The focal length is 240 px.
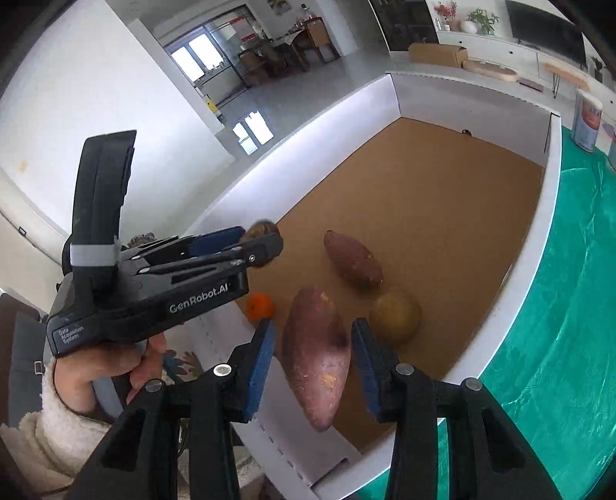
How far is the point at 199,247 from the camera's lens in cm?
18.2

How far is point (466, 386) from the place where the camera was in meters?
0.061

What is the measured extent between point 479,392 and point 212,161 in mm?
2046

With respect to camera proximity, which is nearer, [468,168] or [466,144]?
[468,168]

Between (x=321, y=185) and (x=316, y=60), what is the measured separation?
14.207 ft

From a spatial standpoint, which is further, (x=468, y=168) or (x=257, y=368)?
(x=468, y=168)

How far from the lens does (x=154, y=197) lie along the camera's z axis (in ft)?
4.961

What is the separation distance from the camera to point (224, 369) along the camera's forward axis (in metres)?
0.075

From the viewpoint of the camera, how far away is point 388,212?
0.273m

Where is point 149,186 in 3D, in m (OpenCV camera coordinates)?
(-1.235, -0.600, 1.437)

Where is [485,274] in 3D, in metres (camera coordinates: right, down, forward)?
(0.172, 0.010, 0.189)

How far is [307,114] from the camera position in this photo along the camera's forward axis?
1.869m

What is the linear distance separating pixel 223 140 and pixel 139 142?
4.384ft

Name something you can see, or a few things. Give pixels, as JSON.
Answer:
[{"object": "large sweet potato", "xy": [316, 354]}]

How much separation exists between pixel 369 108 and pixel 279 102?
273.3cm

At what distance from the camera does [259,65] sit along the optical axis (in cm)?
334.3

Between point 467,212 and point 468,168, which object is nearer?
point 467,212

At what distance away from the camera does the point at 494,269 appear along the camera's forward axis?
18.6cm
